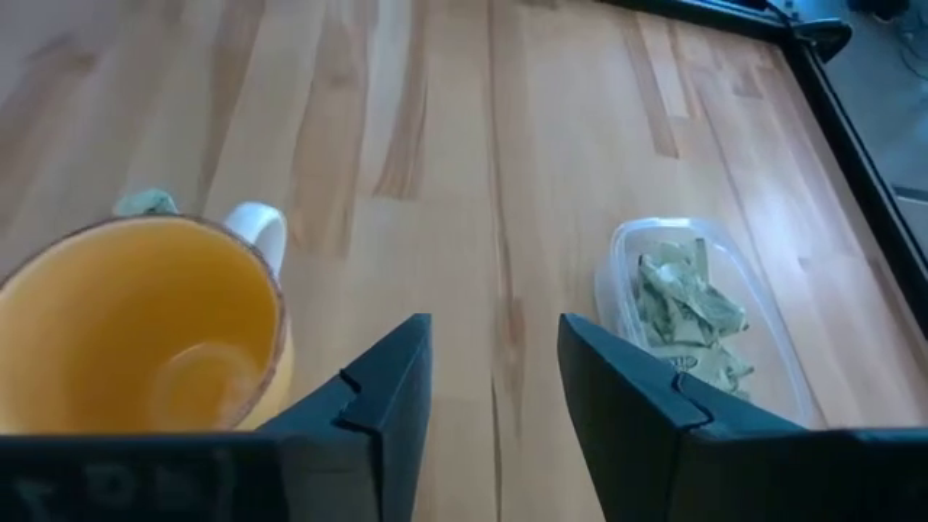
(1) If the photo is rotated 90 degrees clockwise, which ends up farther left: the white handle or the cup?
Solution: the cup
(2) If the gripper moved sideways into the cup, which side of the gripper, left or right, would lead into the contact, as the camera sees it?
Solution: left
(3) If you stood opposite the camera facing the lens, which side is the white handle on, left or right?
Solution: right
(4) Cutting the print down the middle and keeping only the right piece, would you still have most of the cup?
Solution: no
